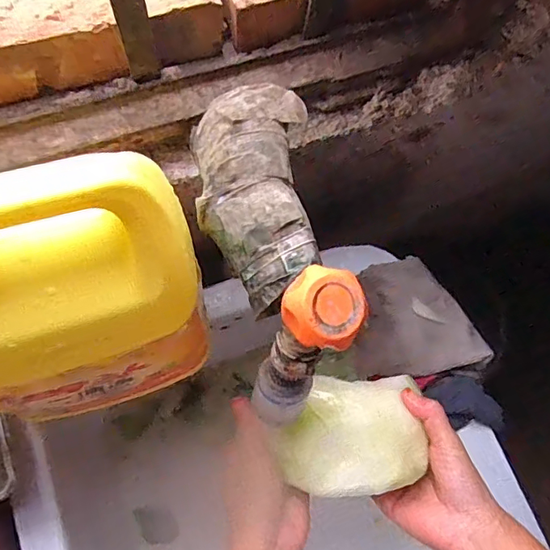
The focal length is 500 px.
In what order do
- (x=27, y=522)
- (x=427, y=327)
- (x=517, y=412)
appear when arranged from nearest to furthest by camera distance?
(x=27, y=522), (x=427, y=327), (x=517, y=412)

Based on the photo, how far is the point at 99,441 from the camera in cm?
60.6

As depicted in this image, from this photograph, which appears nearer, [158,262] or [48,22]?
[158,262]

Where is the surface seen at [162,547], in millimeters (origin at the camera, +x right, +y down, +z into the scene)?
(-138, 336, 609)

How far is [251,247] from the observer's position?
0.286 meters

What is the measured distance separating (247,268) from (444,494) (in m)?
0.259

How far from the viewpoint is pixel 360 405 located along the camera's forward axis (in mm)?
406

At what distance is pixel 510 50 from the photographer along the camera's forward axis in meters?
0.420

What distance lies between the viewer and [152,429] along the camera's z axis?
0.631 metres

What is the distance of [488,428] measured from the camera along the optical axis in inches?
19.72

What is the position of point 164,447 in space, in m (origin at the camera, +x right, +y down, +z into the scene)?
(-0.141, 0.221, 0.634)

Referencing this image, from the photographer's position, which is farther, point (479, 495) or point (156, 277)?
point (479, 495)

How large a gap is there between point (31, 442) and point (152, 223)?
318mm

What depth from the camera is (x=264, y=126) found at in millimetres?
303

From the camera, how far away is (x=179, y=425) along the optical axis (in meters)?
0.638

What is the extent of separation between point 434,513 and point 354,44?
388mm

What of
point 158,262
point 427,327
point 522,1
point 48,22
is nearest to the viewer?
point 158,262

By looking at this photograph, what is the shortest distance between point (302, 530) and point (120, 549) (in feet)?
1.020

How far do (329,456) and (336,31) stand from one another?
349 millimetres

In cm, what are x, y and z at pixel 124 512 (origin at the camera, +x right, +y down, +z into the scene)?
(-18.3, 29.0, 60.4)

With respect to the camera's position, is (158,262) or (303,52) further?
(303,52)

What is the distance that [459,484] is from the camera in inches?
15.40

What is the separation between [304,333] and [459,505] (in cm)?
24.3
